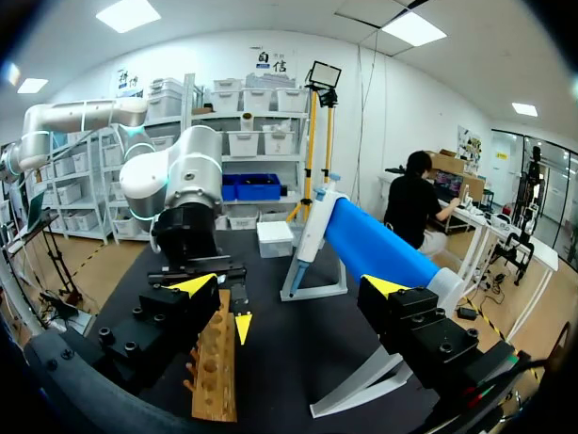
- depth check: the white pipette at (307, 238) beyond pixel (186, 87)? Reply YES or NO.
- NO
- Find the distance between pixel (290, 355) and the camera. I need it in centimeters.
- 30.1 centimeters or so.
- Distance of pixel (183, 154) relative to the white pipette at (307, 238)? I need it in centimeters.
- Approximately 24.8 centimeters.
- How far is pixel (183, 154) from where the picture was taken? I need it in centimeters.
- It's roughly 28.8 centimeters from the lens.
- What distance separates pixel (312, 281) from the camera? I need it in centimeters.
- About 50.9 centimeters from the camera.
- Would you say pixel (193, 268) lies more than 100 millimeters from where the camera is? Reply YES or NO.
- YES
